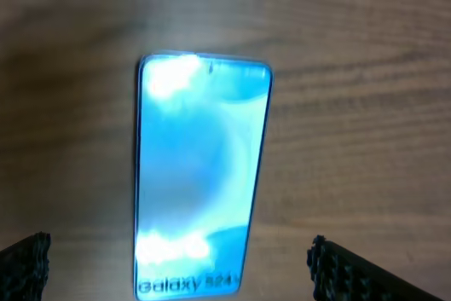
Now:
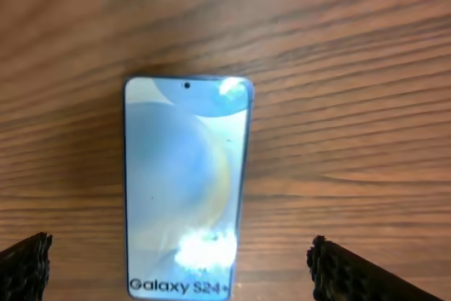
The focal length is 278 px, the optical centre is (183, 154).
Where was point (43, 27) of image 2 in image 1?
[8, 49]
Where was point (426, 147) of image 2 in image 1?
[365, 198]
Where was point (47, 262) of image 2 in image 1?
on the gripper
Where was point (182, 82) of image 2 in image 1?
moved
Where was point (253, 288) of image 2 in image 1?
out of view
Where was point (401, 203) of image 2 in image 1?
[341, 243]
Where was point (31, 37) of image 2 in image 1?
out of view
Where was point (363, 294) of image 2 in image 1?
on the gripper
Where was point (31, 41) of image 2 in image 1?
out of view
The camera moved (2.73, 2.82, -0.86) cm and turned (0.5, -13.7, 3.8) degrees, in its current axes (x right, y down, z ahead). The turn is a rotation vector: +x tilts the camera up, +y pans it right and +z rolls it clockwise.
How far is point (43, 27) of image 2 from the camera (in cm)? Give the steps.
Match in image 1: (8, 49)
Lens distortion: small
Without the rotation = (8, 49) rotated by (-0.5, 13.7, -3.8) degrees = (85, 72)
Shift in y = 72 - 27 = 45 px
Pixels from centre = 72 - 154 = -82 px
Depth = (focal length · move down - pixels from centre · move ahead) / shift = (278 · 2.82 - (-82) · (-0.86)) / 45 = (783.96 - 70.52) / 45 = 713.44 / 45 = 15.9 cm
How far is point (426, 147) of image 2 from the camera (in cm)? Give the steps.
Match in image 1: (365, 198)
Lens distortion: small
Without the rotation = (365, 198) rotated by (-0.5, 13.7, -3.8) degrees = (484, 193)
Shift in x = 484 - 426 = 58 px
Pixels from centre = 484 - 183 = 301 px
Depth = (focal length · move right - pixels from centre · move ahead) / shift = (278 · 2.73 - 301 · (-0.86)) / 58 = (758.94 - (-258.86)) / 58 = 1017.8 / 58 = 17.5 cm
